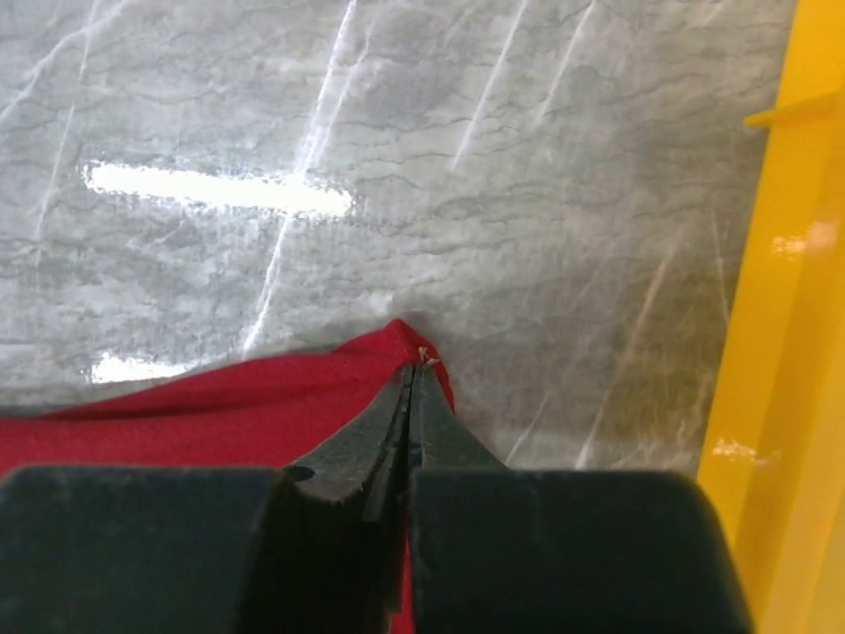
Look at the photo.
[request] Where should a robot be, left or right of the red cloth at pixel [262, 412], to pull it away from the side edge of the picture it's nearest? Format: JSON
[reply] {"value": "right"}
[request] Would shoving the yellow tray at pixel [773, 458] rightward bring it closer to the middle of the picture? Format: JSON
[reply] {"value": "no"}
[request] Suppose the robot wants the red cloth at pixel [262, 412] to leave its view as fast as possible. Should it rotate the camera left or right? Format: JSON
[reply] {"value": "right"}
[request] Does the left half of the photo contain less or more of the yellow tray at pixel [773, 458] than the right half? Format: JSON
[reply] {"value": "less"}
